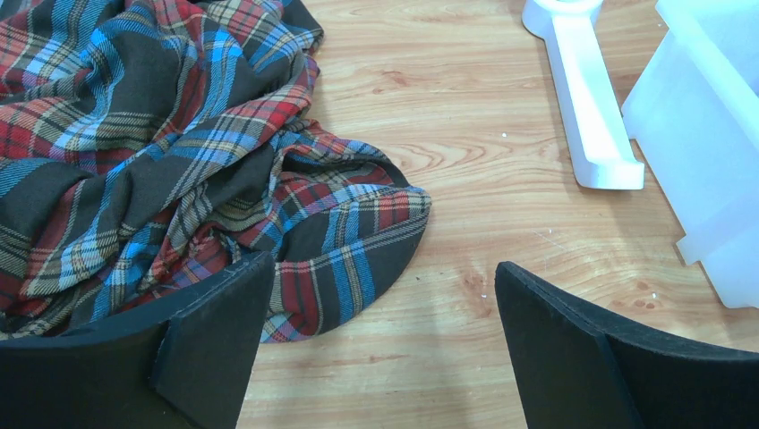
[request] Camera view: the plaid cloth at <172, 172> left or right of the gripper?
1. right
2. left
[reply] 2
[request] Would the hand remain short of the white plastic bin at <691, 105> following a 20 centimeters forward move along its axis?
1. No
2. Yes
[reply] 1
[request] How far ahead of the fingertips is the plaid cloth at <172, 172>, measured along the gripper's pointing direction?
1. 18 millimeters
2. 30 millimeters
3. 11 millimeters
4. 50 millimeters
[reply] 4
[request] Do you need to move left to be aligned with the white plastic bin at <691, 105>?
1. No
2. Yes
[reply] 1
